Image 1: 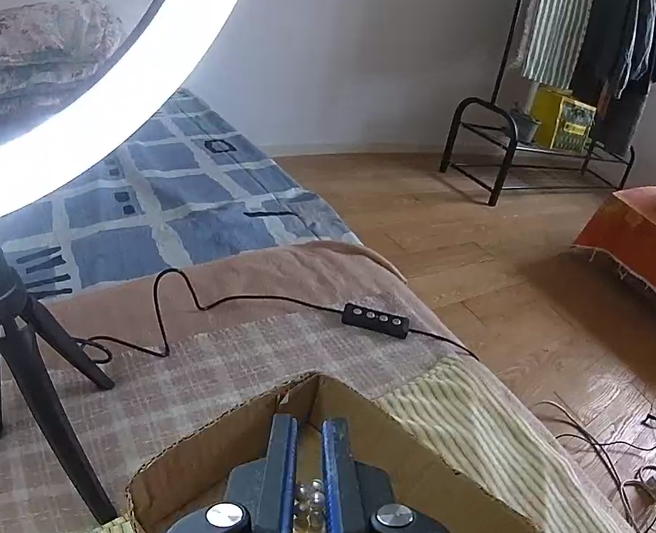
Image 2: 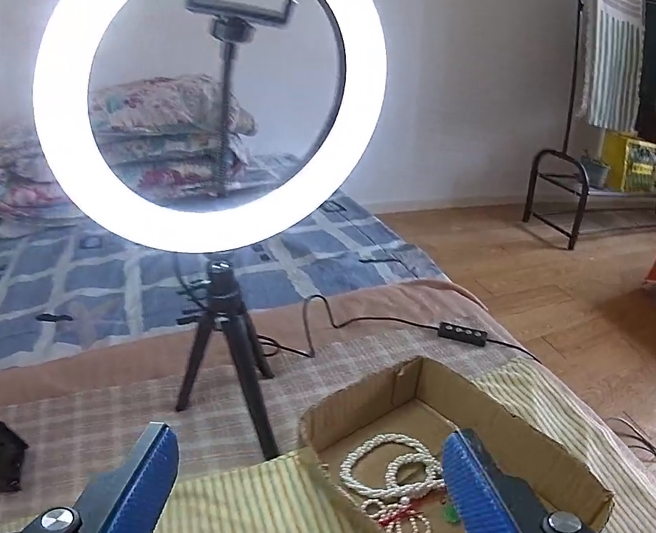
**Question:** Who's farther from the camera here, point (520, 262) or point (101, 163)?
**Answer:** point (520, 262)

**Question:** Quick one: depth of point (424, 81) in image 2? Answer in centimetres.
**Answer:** 174.4 centimeters

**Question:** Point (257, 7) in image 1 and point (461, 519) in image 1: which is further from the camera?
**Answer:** point (257, 7) in image 1

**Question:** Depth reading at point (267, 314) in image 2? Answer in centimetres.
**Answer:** 63.4 centimeters

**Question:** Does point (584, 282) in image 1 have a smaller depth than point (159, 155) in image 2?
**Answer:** no

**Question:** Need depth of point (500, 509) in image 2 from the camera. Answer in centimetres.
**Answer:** 7.5 centimeters

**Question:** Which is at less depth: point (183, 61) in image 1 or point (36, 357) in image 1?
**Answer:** point (183, 61) in image 1

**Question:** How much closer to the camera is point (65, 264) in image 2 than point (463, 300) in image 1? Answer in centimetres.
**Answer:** 31.4 centimeters

